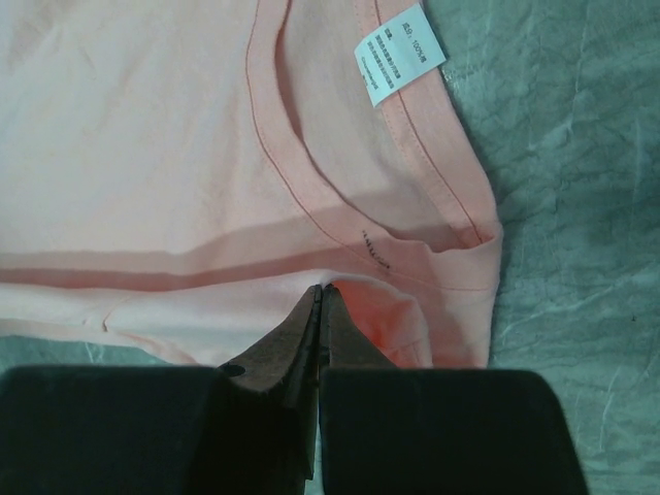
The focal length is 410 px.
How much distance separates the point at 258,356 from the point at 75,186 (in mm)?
306

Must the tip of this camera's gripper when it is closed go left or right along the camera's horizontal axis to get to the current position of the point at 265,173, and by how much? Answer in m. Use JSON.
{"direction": "left", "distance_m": 0.035}

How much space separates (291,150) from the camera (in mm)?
211

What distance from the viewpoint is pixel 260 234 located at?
0.797ft

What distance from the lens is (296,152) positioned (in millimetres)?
210

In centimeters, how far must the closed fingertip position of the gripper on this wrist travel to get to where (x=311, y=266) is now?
8.5

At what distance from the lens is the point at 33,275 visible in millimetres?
409

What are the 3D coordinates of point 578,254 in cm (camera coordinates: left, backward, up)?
(-9.9, -16.5, -0.4)

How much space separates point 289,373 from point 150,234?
256 millimetres

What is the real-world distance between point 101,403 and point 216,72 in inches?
8.49

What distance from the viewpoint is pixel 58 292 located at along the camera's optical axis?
0.367 metres

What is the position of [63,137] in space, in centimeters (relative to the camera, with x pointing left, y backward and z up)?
(20.5, -29.9, 8.0)

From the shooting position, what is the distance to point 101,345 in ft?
1.176

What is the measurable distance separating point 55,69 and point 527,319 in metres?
0.334

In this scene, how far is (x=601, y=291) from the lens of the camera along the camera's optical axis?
16.6cm

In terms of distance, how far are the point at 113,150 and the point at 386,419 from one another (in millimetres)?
304

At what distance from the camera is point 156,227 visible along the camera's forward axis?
287 millimetres

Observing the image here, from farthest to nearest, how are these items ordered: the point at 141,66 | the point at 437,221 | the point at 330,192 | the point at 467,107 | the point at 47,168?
the point at 47,168 > the point at 141,66 > the point at 330,192 > the point at 437,221 > the point at 467,107

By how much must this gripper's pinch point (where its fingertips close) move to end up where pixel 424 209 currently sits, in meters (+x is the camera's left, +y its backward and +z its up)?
(-0.045, -0.040, 0.035)

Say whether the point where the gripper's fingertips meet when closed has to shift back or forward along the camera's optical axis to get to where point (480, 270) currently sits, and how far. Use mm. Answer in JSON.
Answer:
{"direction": "forward", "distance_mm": 29}

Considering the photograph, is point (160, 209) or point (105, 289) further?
point (105, 289)

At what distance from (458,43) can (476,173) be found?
52 mm

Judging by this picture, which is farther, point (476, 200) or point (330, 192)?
point (330, 192)

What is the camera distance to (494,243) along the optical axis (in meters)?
0.173

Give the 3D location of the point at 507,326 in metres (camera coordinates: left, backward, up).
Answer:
(-0.080, -0.191, -0.038)

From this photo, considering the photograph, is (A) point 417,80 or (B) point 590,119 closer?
(B) point 590,119

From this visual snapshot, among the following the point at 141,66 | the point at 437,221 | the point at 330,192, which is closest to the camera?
the point at 437,221
